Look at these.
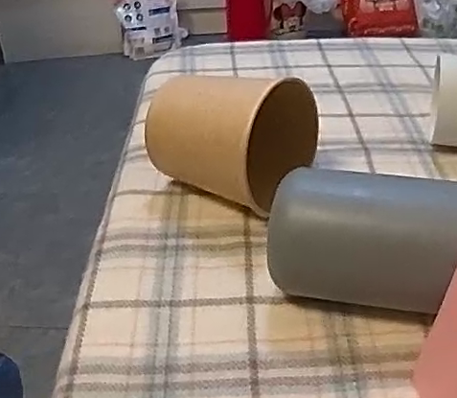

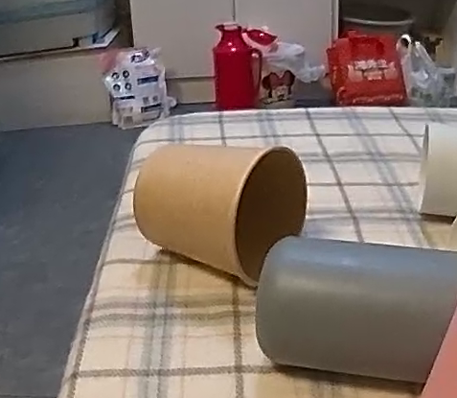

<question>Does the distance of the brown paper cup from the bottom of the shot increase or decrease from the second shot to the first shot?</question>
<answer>increase</answer>
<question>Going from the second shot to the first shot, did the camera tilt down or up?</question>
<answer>down</answer>
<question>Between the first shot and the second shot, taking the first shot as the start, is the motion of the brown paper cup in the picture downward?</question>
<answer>yes</answer>
